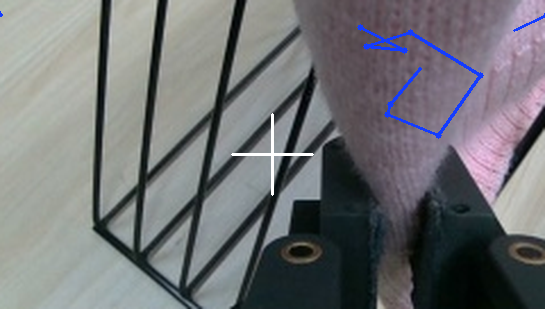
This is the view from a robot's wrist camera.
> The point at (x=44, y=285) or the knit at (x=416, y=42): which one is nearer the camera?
knit at (x=416, y=42)
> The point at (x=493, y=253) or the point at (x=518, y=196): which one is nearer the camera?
point at (x=493, y=253)
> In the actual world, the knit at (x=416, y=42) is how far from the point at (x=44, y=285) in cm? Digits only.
26.4
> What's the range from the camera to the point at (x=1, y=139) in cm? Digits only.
32.2
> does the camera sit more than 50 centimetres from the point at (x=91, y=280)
Nope.
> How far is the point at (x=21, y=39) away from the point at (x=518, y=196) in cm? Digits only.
34.0
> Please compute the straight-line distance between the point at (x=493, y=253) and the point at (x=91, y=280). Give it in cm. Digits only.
24.4
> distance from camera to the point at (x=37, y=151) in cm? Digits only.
31.6
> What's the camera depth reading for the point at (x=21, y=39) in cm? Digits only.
35.9
